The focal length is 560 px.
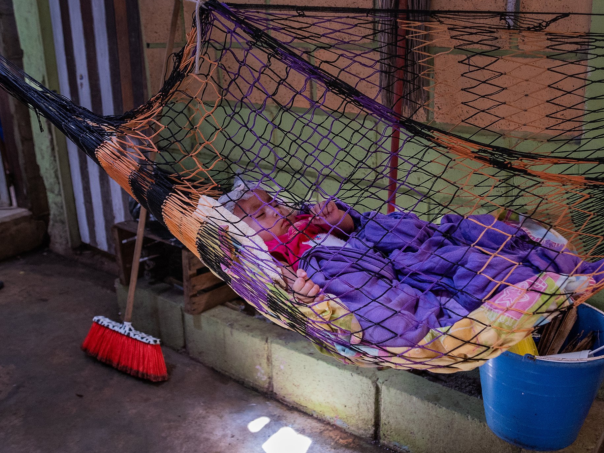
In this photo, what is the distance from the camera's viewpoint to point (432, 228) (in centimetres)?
147

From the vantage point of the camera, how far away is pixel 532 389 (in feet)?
4.18

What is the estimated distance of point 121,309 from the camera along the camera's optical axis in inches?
98.0

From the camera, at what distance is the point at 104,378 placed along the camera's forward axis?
2.13 meters

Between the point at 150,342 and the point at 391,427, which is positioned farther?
the point at 150,342

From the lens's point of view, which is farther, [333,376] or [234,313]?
[234,313]

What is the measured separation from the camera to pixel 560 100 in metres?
1.51

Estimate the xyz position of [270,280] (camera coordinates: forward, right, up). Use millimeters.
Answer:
(1236, -69, -119)

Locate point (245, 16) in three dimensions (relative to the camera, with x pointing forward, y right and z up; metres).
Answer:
(1.41, -0.14, 0.53)

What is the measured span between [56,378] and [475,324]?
1672 mm

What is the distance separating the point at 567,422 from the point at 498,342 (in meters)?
0.47

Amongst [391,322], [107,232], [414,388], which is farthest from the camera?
[107,232]

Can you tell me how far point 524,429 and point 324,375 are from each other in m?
0.67

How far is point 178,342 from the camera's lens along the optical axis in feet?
7.61

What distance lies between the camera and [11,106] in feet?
10.4

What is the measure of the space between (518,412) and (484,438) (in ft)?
0.75

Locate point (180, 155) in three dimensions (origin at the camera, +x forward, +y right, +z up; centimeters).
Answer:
(257, -55, 32)

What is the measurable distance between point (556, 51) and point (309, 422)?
53.5 inches

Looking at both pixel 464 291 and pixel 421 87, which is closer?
pixel 464 291

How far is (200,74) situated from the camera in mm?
1742

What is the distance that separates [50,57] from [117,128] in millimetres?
1769

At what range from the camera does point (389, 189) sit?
170 cm

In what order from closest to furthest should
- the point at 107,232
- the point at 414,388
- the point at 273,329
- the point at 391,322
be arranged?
the point at 391,322, the point at 414,388, the point at 273,329, the point at 107,232
